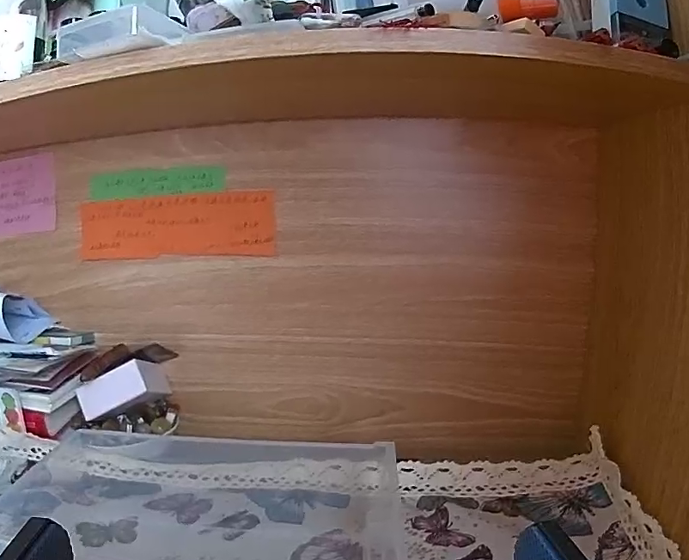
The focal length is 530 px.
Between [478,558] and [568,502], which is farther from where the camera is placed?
[568,502]

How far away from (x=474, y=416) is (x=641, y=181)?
28.1 cm

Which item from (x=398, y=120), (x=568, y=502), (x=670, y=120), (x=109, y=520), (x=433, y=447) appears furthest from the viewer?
(x=433, y=447)

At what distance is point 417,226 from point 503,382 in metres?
0.175

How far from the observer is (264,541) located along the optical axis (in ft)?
1.165

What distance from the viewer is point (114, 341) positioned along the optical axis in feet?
1.702

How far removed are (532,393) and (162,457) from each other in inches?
14.17

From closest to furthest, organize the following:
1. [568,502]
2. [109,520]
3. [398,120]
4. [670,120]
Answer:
[670,120] → [109,520] → [568,502] → [398,120]

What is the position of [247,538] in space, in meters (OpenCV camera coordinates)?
(-0.071, 0.192, 0.357)

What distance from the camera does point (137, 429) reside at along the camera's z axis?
0.446 m

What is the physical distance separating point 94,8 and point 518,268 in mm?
465

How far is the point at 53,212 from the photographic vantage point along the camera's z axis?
50.0 centimetres

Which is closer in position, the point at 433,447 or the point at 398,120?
the point at 398,120

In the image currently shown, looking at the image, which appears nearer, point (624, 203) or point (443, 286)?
point (624, 203)

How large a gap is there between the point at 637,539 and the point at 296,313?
365 millimetres

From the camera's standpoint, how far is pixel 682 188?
317 mm

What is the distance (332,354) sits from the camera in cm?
51.2

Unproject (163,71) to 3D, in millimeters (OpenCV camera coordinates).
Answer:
(-99, -124, 277)

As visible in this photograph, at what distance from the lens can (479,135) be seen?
0.476 meters

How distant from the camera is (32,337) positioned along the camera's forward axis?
17.94 inches

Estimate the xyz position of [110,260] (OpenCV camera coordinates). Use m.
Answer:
(-0.237, -0.026, 0.507)

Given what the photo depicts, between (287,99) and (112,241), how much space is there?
24.3 centimetres

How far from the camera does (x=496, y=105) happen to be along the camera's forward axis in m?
0.400
